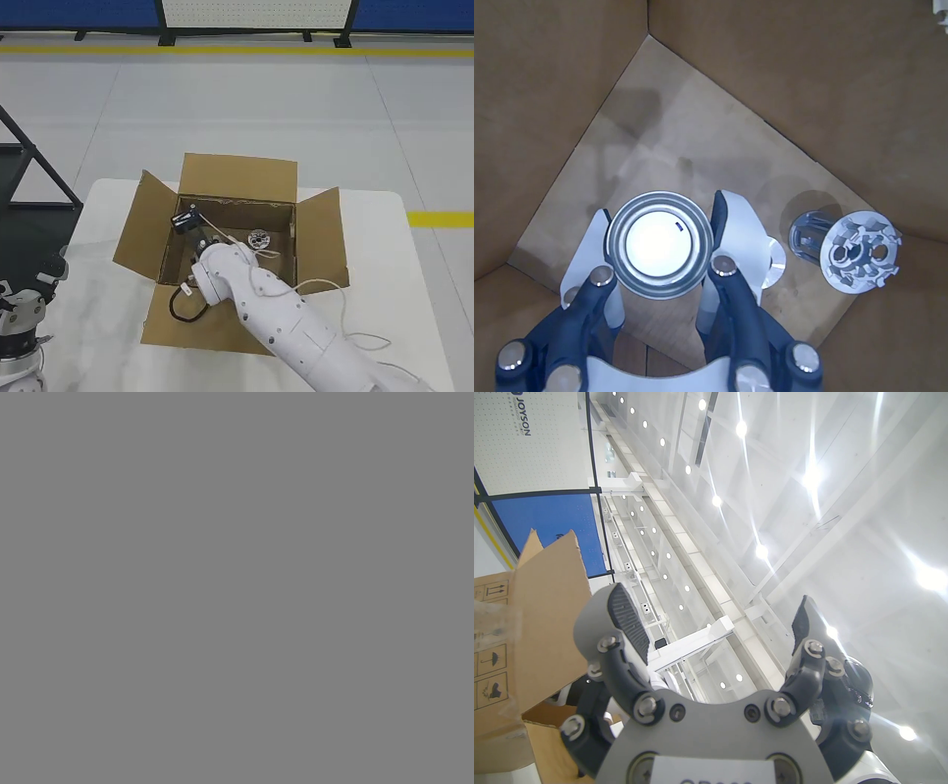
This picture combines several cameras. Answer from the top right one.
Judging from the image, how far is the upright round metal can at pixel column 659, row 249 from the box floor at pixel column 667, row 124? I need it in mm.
About 134 mm.
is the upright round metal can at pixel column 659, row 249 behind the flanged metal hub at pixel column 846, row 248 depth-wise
No
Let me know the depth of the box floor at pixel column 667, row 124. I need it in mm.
It's roughly 206 mm from the lens.
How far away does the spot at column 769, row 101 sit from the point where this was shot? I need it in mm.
It's roughly 187 mm from the lens.
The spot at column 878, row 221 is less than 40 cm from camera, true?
Yes
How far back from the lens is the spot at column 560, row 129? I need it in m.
The camera is 0.147 m from the spot at column 560, row 129.
